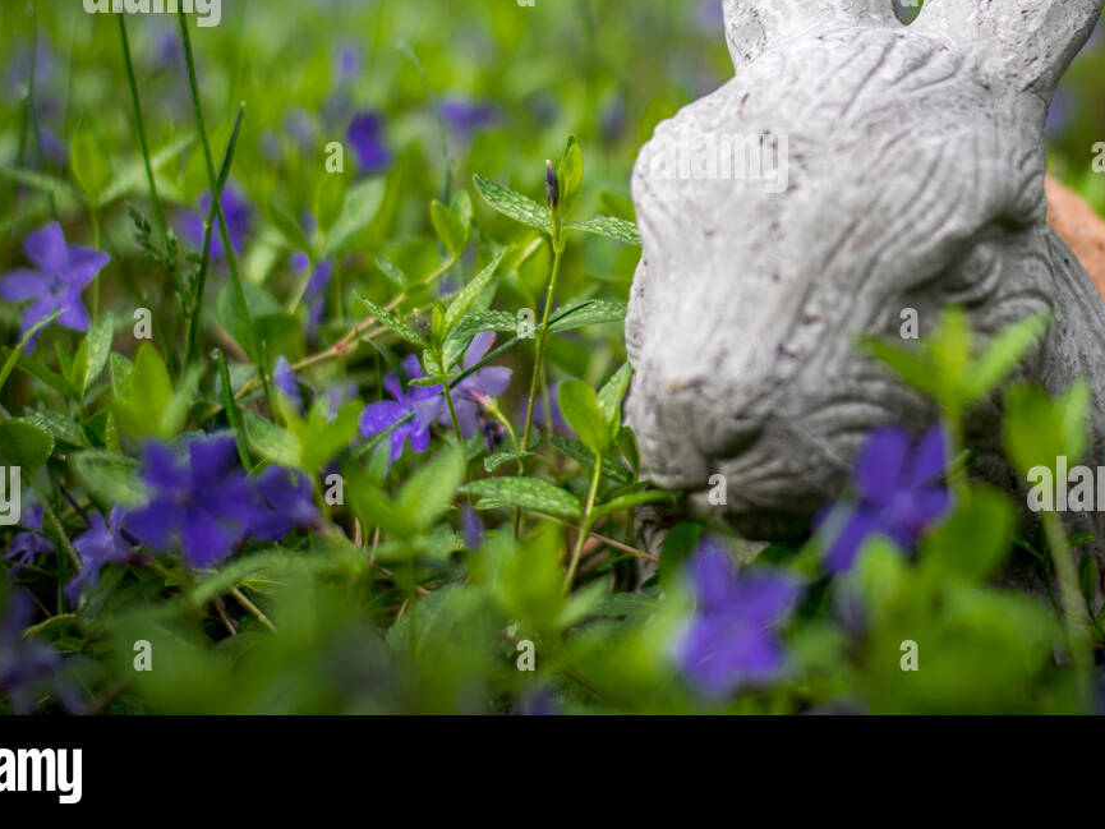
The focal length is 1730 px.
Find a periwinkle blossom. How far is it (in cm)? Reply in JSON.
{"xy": [211, 501], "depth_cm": 33.6}
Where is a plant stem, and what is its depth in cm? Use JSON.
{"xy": [205, 151], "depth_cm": 41.9}
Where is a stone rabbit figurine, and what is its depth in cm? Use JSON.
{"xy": [866, 193], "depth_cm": 33.5}
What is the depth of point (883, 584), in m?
0.30
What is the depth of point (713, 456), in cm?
33.1
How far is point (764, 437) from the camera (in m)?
0.33
